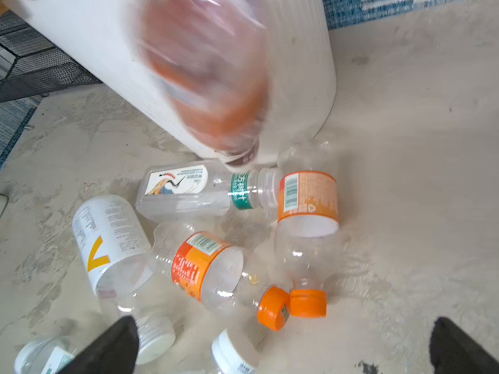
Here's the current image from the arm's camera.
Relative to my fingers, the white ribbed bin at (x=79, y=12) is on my left.
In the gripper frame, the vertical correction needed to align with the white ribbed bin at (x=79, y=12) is 3.4 in up.
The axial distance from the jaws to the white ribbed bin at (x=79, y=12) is 5.5 in.
